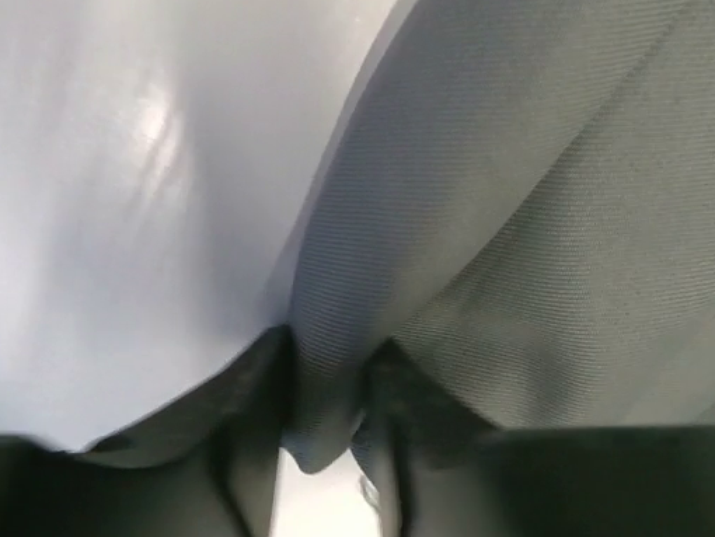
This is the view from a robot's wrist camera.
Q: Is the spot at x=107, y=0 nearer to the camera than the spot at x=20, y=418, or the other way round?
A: spot at x=107, y=0
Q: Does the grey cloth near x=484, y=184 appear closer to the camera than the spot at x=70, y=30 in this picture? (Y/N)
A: N
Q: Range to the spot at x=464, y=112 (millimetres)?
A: 112
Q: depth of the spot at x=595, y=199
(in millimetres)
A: 128
